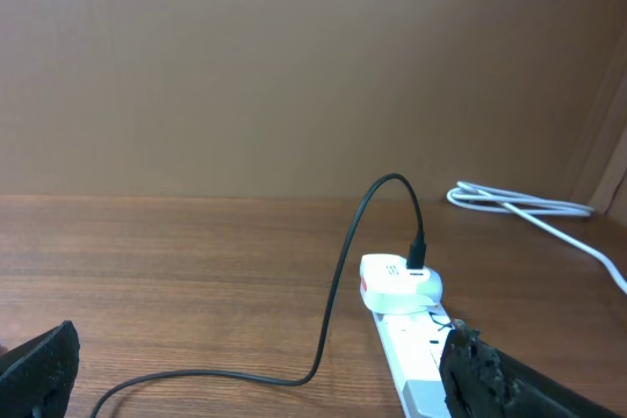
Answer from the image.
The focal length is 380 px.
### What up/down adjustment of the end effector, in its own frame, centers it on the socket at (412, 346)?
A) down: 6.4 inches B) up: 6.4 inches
A)

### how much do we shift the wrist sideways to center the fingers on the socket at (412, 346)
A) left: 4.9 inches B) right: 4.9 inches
B)

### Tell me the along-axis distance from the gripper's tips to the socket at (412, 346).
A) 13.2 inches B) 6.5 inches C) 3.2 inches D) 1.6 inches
B)

